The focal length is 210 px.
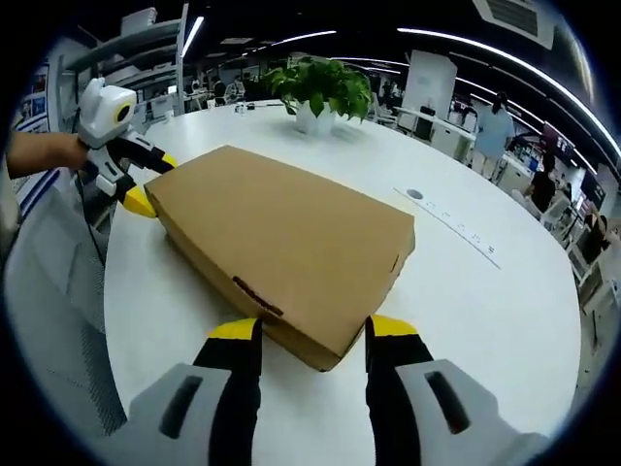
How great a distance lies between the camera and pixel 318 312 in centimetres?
10.5

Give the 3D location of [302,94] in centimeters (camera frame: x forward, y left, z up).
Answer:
(54.6, 2.9, 42.5)

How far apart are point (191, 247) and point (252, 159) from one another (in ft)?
0.48

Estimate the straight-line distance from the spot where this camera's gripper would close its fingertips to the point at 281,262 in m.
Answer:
0.05

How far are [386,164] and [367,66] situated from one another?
6.46m

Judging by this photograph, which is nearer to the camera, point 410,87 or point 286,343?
point 286,343

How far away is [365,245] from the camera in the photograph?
0.15 m

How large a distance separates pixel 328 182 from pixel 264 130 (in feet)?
1.99

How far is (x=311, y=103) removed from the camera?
516 millimetres

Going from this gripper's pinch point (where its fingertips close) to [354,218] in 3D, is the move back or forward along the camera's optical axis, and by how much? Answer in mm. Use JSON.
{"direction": "forward", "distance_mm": 40}

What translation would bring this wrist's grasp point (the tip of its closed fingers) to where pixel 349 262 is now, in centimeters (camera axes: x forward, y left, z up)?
(0.6, -1.4, 3.3)

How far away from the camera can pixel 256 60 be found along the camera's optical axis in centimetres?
452.3

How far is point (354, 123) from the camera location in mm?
901

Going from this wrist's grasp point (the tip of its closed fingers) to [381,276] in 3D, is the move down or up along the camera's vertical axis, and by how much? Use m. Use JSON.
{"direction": "up", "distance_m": 0.025}

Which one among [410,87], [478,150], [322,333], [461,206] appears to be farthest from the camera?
[410,87]

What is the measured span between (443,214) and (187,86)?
21.937ft

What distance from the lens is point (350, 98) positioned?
535mm

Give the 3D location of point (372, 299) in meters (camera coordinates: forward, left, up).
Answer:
(0.113, -0.036, -0.042)

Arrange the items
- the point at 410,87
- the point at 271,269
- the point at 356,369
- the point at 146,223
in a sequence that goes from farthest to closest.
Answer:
1. the point at 410,87
2. the point at 146,223
3. the point at 356,369
4. the point at 271,269

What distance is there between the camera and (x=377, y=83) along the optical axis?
464.6 centimetres

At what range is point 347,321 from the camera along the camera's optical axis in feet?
0.33

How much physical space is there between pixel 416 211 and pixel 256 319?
1.177ft

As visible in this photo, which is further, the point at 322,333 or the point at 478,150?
the point at 478,150

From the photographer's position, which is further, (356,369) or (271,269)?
(356,369)

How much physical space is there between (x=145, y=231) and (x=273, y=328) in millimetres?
296

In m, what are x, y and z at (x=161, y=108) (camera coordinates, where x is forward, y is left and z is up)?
(1.459, 1.607, 1.299)

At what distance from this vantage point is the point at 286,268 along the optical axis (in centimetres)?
12.7
